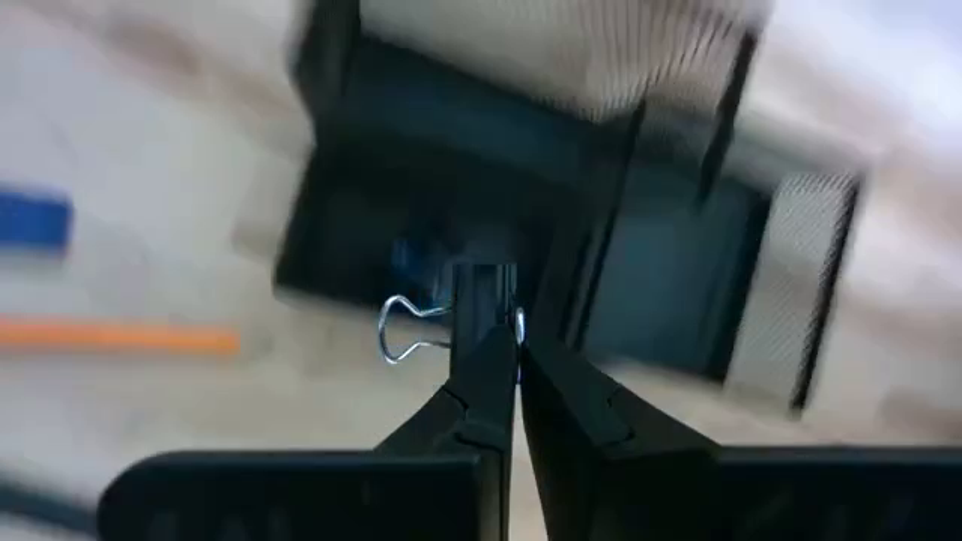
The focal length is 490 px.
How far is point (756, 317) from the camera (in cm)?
24.7
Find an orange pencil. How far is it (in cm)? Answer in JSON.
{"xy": [62, 335], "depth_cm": 17.6}
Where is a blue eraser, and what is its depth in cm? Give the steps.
Position in the image: (35, 211)
Edge pixels: (35, 248), (37, 191)
Span in the image = sqrt((37 - 35)^2 + (248 - 191)^2) = 57 px
Physical span ≈ 2.0 cm
Depth = focal length * physical span / span in the image = 490 * 2.0 / 57 = 17.2 cm
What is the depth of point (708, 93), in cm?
23.3
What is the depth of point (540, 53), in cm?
21.3
